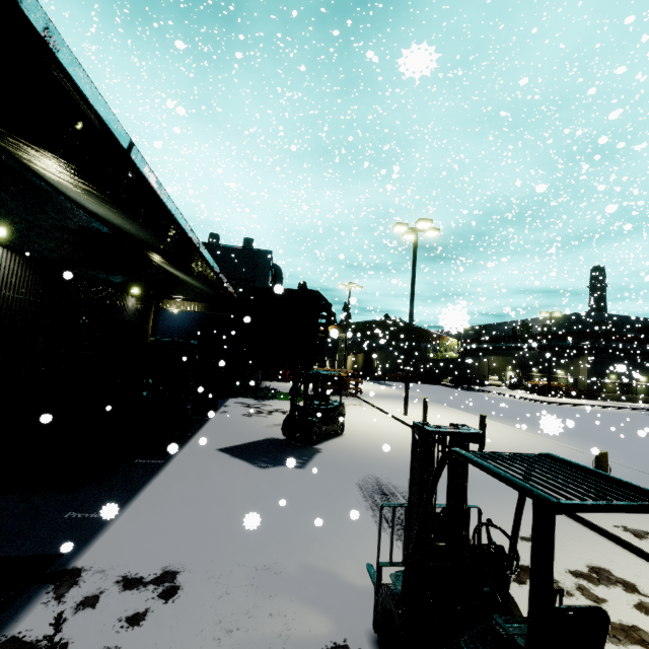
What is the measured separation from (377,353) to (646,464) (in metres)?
27.5

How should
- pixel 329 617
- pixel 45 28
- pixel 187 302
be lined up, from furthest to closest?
pixel 187 302
pixel 329 617
pixel 45 28

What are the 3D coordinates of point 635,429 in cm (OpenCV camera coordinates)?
(1917, 647, 2002)

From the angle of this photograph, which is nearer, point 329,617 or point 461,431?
point 461,431

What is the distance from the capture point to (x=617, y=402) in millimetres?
40531

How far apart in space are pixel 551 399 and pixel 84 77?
1706 inches

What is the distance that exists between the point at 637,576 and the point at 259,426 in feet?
33.3

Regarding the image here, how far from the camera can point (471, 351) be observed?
211 ft

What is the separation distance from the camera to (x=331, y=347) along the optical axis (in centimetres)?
3231

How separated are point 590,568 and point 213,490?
6.35 meters

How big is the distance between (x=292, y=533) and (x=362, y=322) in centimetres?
4987

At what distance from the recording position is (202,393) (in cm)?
1338

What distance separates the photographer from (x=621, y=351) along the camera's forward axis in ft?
131

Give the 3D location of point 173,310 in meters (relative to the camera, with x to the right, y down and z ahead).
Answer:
(-10.56, -0.96, 22.77)

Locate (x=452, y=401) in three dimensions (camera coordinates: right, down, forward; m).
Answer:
(10.88, 6.49, 27.52)

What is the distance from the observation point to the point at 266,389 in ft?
68.6

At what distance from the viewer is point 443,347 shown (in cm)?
5619

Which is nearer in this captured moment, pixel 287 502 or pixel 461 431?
pixel 461 431

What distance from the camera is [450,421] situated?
1577 centimetres

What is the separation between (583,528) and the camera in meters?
6.07

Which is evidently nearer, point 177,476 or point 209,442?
point 177,476

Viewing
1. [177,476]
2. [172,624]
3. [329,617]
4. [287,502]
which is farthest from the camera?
[177,476]

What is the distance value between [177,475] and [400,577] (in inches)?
218
